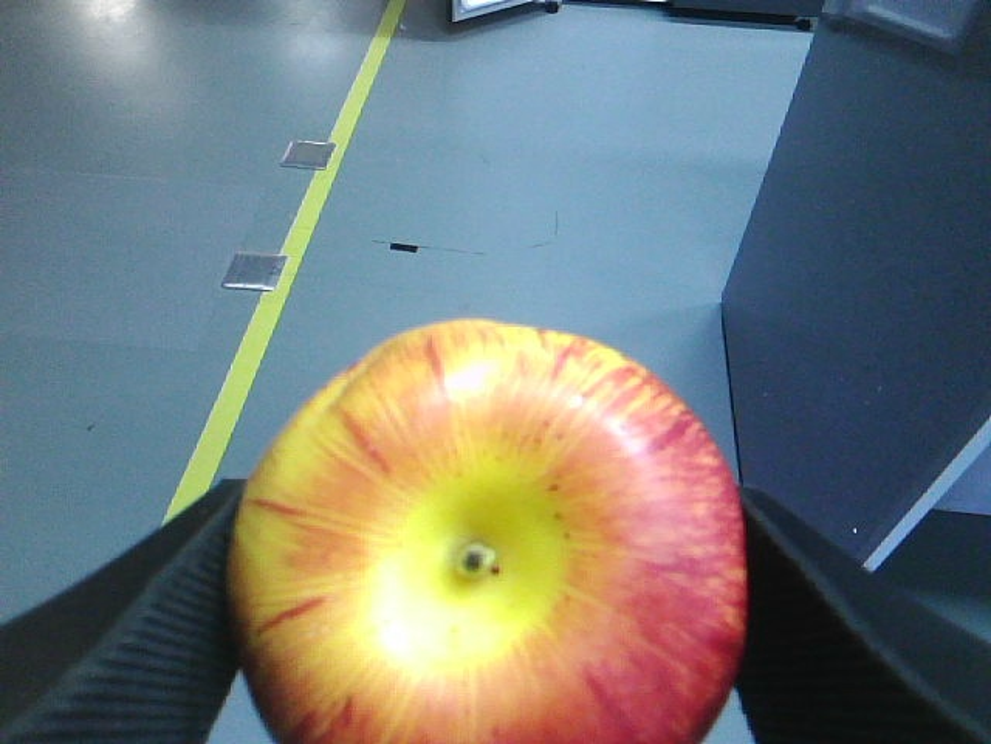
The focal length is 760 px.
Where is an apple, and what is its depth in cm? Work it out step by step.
Location: (486, 546)
Endpoints: (234, 531), (742, 531)
Span in pixels = 742 - 234 = 508 px
Real span ~ 7.1 cm
Depth = focal length * real span / span in pixels = 760 * 7.1 / 508 = 10.6 cm
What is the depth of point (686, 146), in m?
2.08
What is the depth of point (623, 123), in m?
2.15
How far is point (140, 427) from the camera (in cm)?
147.5
